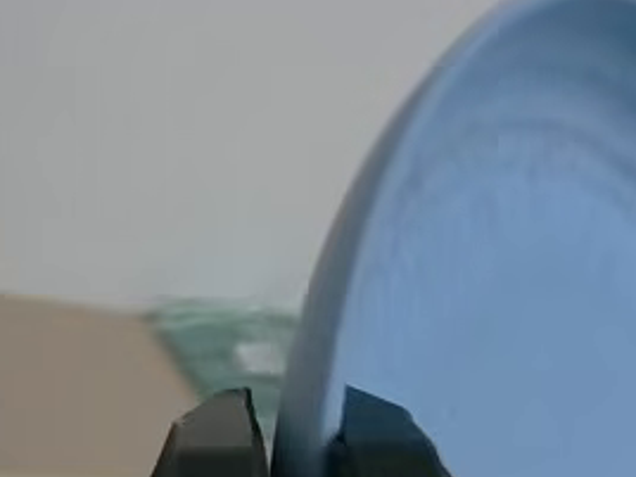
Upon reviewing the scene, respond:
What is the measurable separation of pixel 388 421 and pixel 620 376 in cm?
11.4

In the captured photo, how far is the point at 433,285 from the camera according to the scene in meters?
0.14

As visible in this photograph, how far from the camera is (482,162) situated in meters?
0.15

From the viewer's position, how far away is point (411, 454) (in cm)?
7.8

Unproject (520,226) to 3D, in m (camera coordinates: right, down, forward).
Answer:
(0.033, -0.002, 0.162)

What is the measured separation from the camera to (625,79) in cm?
18.0

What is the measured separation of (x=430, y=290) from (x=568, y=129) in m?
0.05

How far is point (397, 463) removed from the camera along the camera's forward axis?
7.6 cm

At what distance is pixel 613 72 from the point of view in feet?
0.58

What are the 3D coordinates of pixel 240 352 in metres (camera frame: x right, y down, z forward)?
(-0.055, 0.081, 0.658)

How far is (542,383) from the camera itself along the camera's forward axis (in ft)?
0.53

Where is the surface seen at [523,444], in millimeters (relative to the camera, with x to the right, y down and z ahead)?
(33, 34, 154)

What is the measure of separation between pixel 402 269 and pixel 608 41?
2.63 inches

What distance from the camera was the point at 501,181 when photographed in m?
0.16

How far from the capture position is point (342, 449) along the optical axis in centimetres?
7.8

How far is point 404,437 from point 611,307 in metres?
0.11
